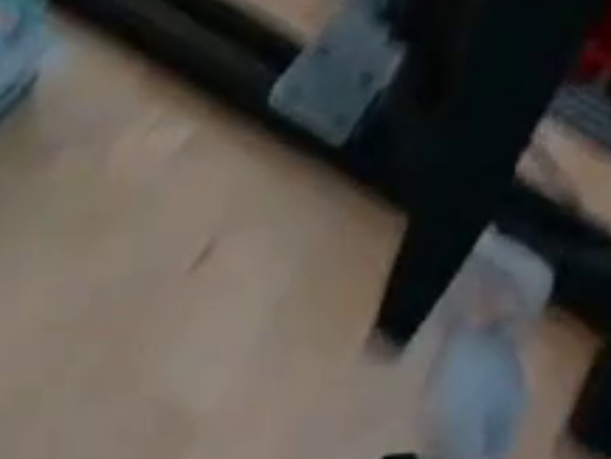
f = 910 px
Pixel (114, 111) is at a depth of 50 centimetres.
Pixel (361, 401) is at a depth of 43 centimetres.
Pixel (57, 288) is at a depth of 41 centimetres.
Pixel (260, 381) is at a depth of 42 centimetres.
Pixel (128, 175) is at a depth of 47 centimetres.
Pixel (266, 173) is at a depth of 52 centimetres.
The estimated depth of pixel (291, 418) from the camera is 41 centimetres.
